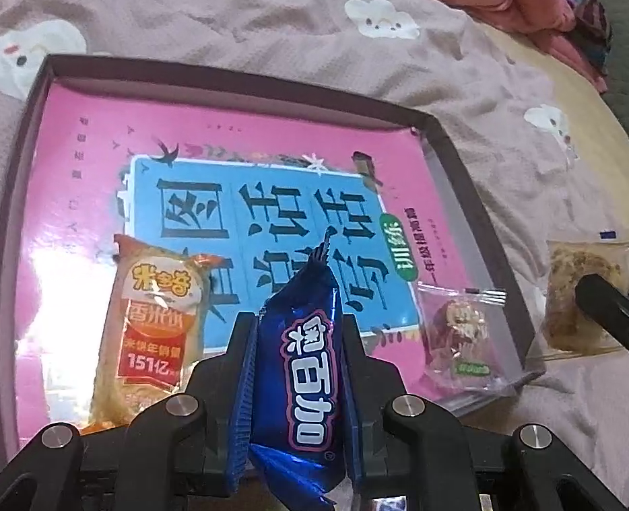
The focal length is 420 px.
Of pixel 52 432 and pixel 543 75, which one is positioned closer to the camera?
pixel 52 432

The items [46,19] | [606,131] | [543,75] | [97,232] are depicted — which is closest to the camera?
[97,232]

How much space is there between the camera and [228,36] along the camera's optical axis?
30.4 cm

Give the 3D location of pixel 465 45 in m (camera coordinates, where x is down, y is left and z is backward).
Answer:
(-0.289, -0.214, -0.501)

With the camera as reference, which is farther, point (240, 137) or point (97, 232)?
point (240, 137)

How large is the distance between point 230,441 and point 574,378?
1.052 feet

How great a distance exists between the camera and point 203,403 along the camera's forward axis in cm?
8.1

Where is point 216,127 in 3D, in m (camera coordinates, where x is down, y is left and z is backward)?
(-0.083, 0.064, -0.258)

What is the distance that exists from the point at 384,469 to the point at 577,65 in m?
1.559

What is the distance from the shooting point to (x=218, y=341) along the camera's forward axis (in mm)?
195

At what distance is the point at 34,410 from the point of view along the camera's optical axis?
13.8cm

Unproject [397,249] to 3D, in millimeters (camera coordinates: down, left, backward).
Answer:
(-4, -56, -278)

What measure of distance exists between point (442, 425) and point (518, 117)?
49.6 cm

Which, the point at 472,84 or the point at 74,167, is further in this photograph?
the point at 472,84

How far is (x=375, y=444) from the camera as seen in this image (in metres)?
0.075

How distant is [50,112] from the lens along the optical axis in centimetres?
19.7

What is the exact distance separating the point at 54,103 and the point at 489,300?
32.1 cm

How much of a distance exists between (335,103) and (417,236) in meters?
0.116

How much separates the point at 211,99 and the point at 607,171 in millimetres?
765

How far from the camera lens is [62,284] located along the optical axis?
169 mm

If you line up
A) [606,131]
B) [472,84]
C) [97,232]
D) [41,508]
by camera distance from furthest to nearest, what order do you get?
[606,131] → [472,84] → [97,232] → [41,508]

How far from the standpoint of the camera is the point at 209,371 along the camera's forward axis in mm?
93

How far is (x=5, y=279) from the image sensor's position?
0.474 ft
